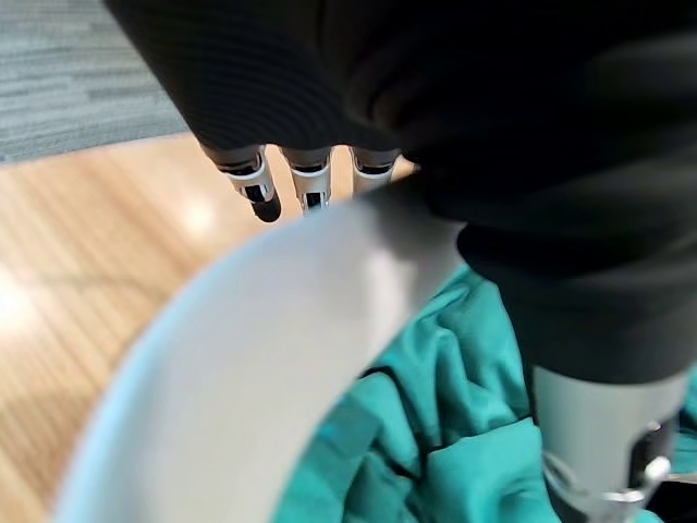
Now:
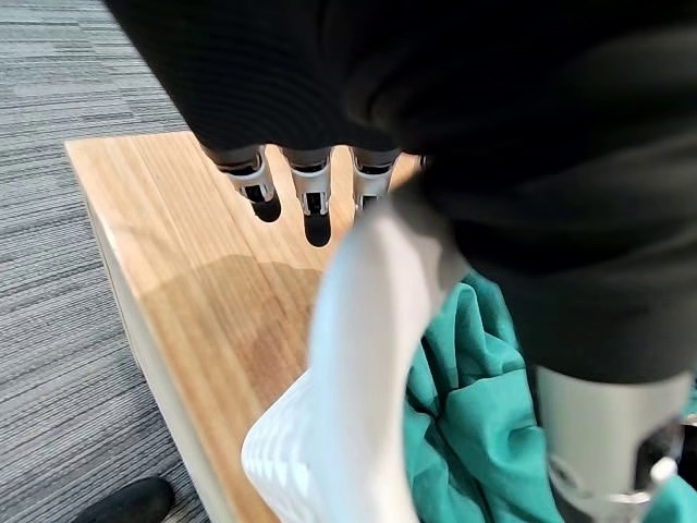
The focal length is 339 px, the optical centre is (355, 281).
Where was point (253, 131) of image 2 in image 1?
on the gripper
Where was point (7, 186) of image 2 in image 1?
out of view
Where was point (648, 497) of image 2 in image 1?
on the gripper
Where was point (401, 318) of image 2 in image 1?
moved
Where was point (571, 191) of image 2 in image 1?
on the gripper
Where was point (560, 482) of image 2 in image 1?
on the gripper
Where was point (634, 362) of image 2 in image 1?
on the gripper
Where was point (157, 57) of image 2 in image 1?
on the gripper
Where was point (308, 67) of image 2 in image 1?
on the gripper
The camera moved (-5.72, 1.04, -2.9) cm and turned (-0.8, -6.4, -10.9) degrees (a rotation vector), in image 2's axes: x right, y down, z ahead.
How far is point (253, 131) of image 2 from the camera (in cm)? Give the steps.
In image 1: it moves with the camera, so can't triangulate
Estimated depth ≈ 8.2 cm
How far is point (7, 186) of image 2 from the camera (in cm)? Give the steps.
In image 1: out of view, so can't triangulate
Estimated depth ≈ 65.9 cm
